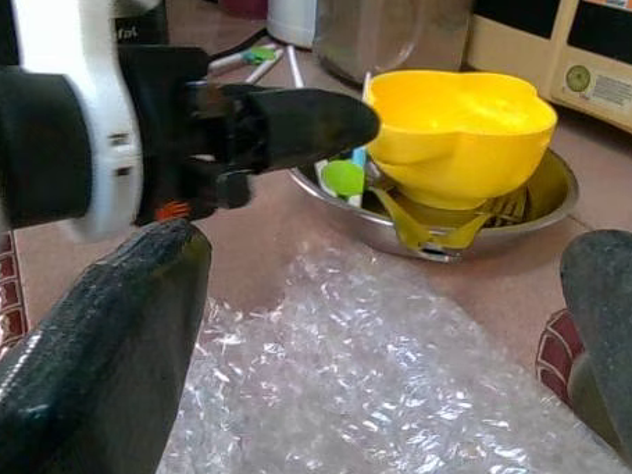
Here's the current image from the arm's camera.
Prompt: distance from camera to the spot at pixel [332, 467] in centimetres? Leave out the unit.
Response: 14.0

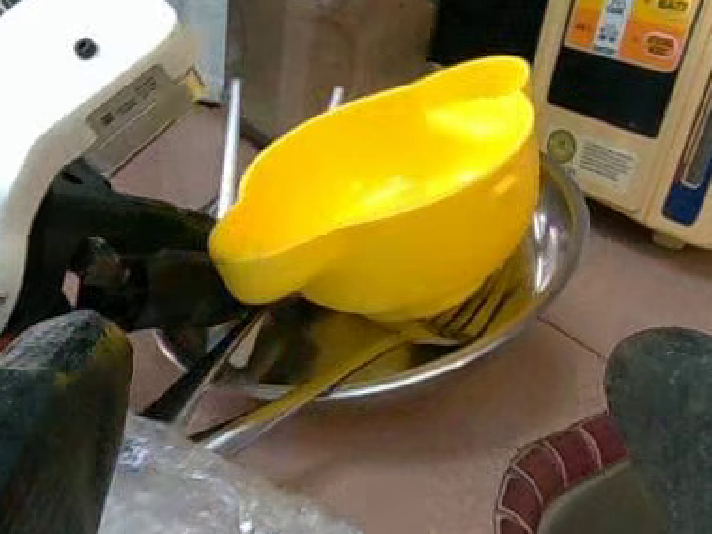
Prompt: distance from camera to the spot at pixel [421, 354] in centimetres? Leave out the unit.
Response: 25.0

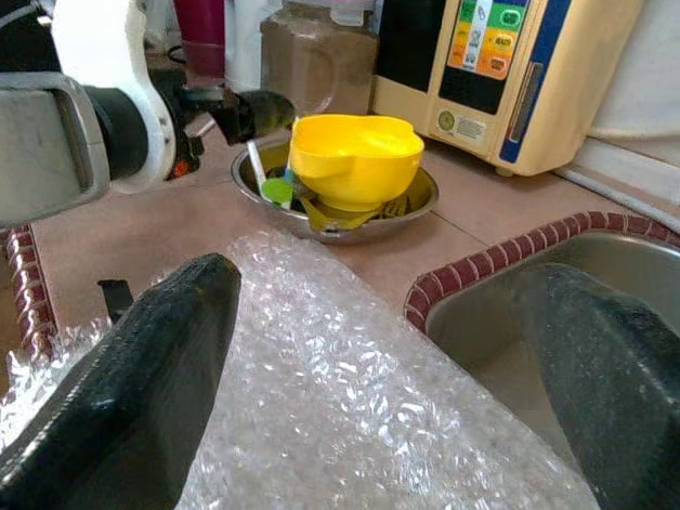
Prompt: distance from camera to the spot at pixel [607, 367] in centimetres? Leave out the unit.
Response: 7.1

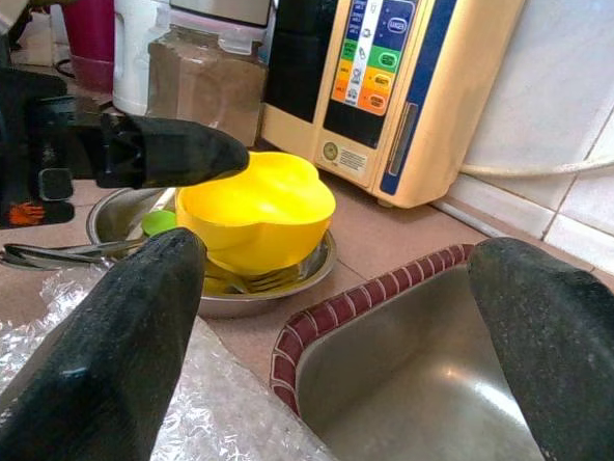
Prompt: distance from camera to the spot at pixel [473, 187] in centimetres? Leave out the unit.
Response: 50.7

